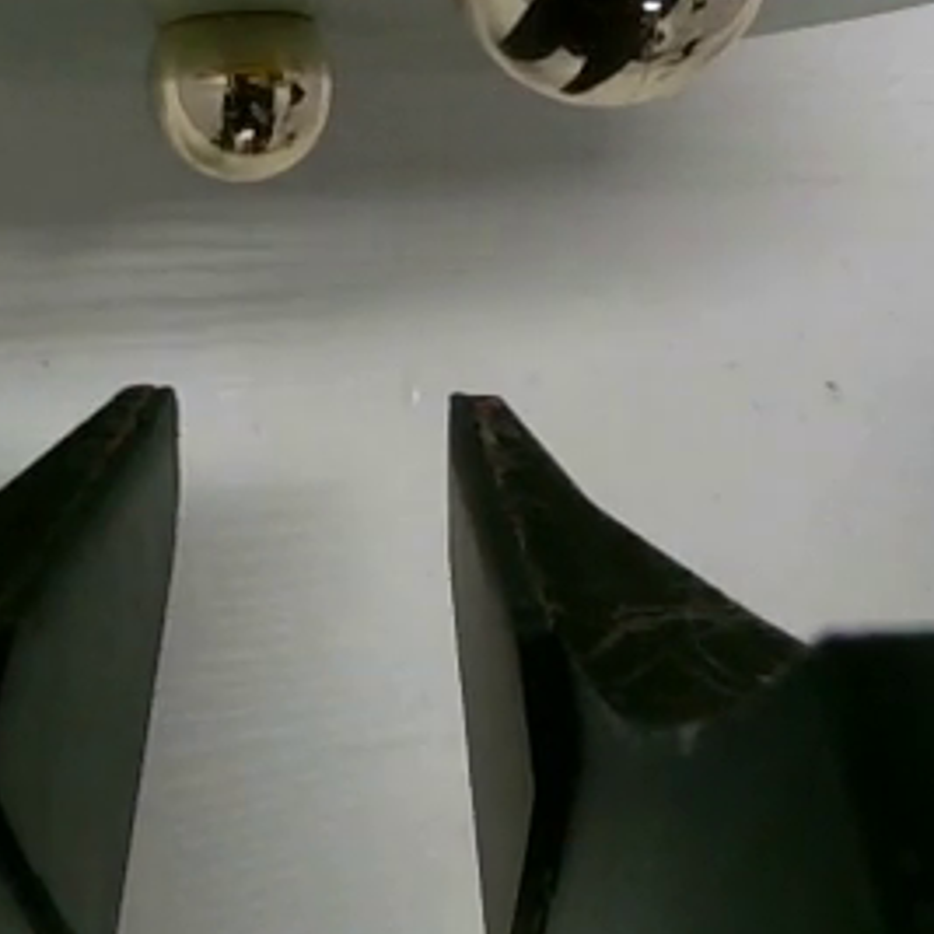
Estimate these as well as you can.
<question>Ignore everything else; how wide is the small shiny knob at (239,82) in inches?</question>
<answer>0.8 in</answer>
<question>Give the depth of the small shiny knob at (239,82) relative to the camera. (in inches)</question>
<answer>6.4 in</answer>
